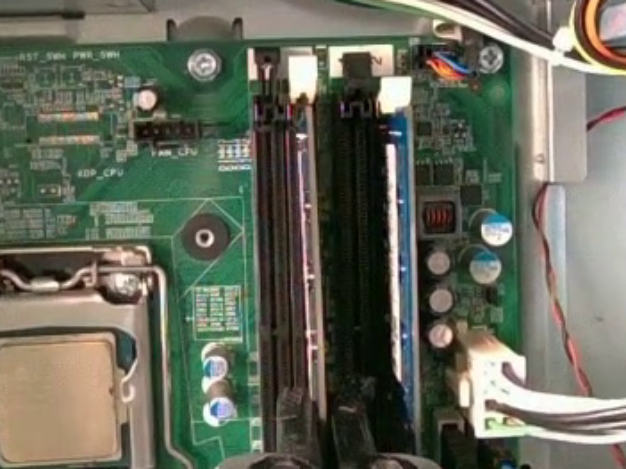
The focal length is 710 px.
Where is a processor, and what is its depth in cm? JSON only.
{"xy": [52, 400], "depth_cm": 17.3}
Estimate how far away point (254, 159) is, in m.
0.174
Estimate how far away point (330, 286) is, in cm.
16.5
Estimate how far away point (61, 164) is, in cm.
17.7
